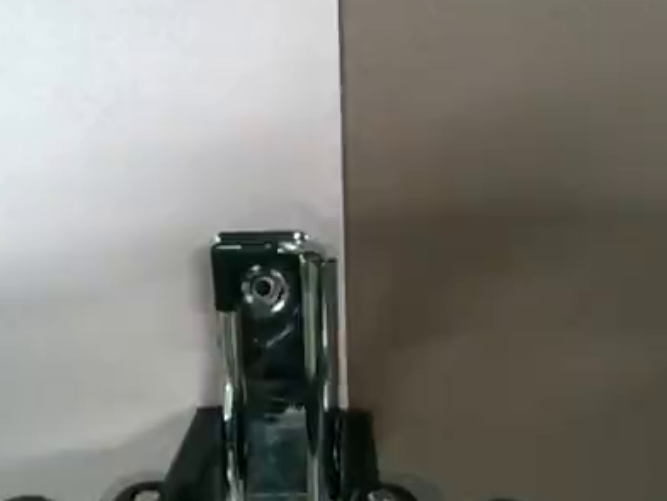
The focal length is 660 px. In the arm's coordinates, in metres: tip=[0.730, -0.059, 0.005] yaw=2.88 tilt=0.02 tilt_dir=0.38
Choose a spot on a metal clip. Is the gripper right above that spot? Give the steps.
Metal clip: at (271, 392)
Spot straight below the gripper: (286, 445)
Error right in the picture: about -0.002 m
Error up in the picture: about 0.019 m
Picture right, in the arm's axes = (cos(yaw), sin(yaw)) = (cos(2.88), sin(2.88)) = (-0.966, 0.259)
Picture up, in the arm's axes = (-sin(yaw), cos(yaw)) = (-0.259, -0.966)
Move = error right * picture right + error up * picture up = -0.002 * (-0.966, 0.259) + 0.019 * (-0.259, -0.966) = (-0.003, -0.019) m
Goal = tip + move = (0.730, -0.059) + (-0.003, -0.019) = (0.727, -0.078) m
Distance to move = sqrt((-0.003)^2 + (-0.019)^2) = 0.019 m
Lined up (within 0.02 m)? 0.019 < 0.02, so yes
